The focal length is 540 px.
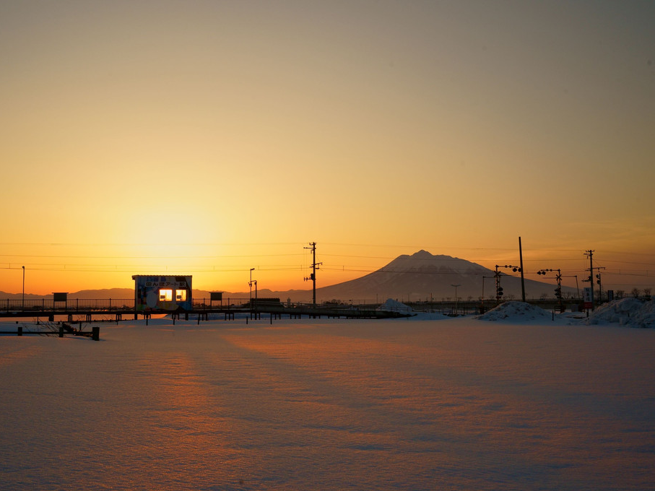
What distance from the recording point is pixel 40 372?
54.2 feet

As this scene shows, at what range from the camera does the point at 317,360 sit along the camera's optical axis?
20.3 meters

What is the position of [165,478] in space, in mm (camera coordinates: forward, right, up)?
(6959, -2084, -3002)

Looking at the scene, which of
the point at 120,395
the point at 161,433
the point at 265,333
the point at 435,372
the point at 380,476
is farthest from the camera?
the point at 265,333

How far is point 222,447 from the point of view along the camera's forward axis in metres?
8.36

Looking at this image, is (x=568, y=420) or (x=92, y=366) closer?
(x=568, y=420)

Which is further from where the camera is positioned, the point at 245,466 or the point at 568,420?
the point at 568,420

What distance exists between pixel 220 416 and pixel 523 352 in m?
16.6

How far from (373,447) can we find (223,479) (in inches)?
99.4

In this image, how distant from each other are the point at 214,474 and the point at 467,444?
3976mm

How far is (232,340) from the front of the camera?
31779mm

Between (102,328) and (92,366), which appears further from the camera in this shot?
(102,328)

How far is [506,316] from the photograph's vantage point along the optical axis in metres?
61.2

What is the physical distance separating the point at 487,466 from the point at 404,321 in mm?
62892

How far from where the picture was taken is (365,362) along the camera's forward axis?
65.0ft

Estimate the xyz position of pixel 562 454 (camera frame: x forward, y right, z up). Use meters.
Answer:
(8.07, 3.44, -3.06)

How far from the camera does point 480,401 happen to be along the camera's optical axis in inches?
477

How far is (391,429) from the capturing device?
376 inches

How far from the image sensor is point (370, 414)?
10705 millimetres

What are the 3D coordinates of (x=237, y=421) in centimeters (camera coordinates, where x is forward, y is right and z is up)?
(1006, -166, -327)

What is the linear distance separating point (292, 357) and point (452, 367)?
6398 mm

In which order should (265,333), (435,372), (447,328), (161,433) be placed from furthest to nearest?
1. (447,328)
2. (265,333)
3. (435,372)
4. (161,433)

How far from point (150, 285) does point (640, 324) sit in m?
55.3
